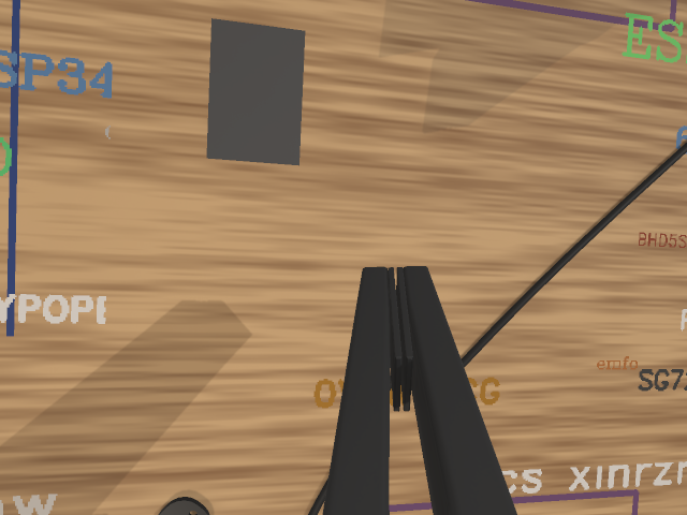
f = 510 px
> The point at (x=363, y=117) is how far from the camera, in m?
0.249 meters
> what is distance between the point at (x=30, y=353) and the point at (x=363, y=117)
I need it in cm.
18.5 centimeters
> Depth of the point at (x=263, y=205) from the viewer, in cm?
24.4 centimeters
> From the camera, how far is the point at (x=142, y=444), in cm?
24.3 centimeters
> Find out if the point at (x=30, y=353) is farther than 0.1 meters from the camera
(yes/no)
yes
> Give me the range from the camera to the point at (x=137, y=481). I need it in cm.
24.3 centimeters
